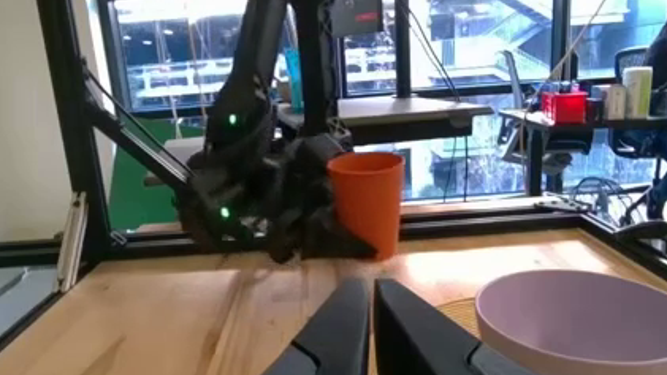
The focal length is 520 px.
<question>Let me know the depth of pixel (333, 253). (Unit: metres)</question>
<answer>Roughly 0.68 m.</answer>
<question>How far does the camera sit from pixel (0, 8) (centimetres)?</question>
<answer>Close to 297 cm.</answer>
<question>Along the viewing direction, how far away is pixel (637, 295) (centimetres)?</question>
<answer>Looks like 39 cm.</answer>
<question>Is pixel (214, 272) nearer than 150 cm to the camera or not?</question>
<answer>Yes.</answer>
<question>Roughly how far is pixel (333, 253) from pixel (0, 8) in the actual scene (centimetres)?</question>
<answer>Around 319 cm.</answer>
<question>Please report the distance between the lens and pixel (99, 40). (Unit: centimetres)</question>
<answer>Maybe 336 cm.</answer>
